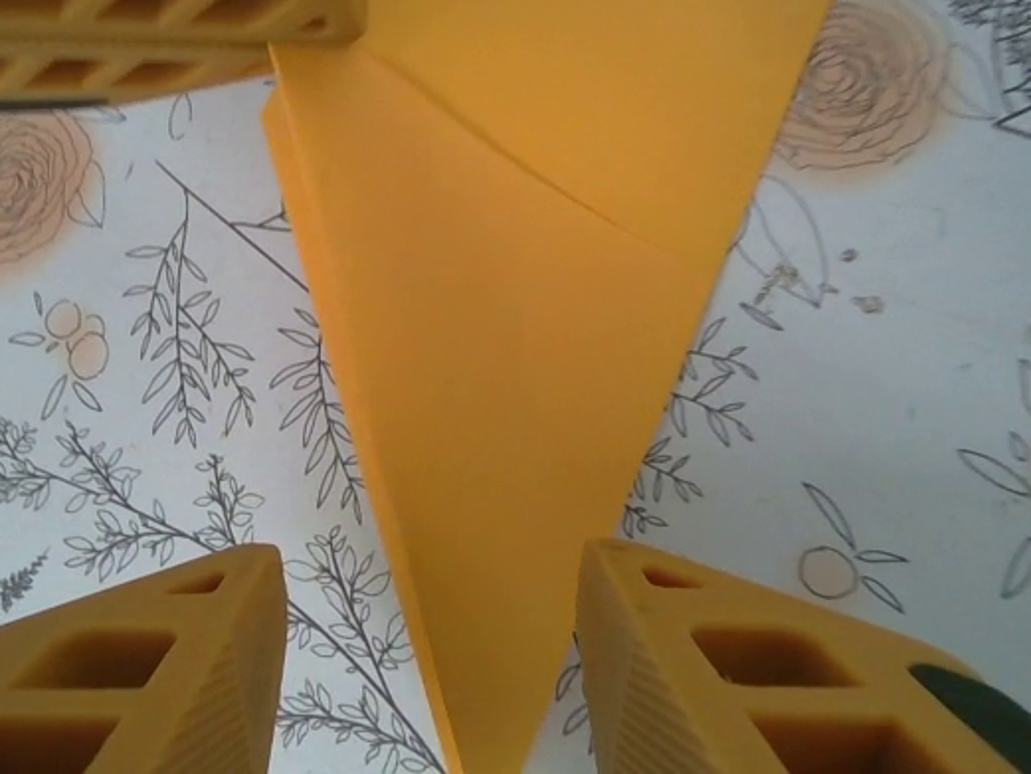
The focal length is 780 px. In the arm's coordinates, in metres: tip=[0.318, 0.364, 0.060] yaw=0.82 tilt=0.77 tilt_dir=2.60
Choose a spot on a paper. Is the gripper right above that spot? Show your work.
Paper: pixel (489, 165)
Where the gripper would land: (477, 567)
Offset right in the image ≈ 0.006 m
Offset up in the image ≈ 0.066 m
Image right, in the arm's axes = (cos(yaw), sin(yaw)) = (cos(0.82), sin(0.82)) = (0.682, 0.731)
Image up, in the arm's axes = (-sin(yaw), cos(yaw)) = (-0.731, 0.682)
Move = offset right × image right + offset up × image up = 0.006 × (0.682, 0.731) + 0.066 × (-0.731, 0.682) = (-0.044, 0.049) m
Target = tip + move = (0.318, 0.364) + (-0.044, 0.049) = (0.274, 0.413) m
Distance to move = √((-0.044)² + 0.049²) = 0.066 m
Lined up (within 0.02 m)? 0.066 ≥ 0.02, so no
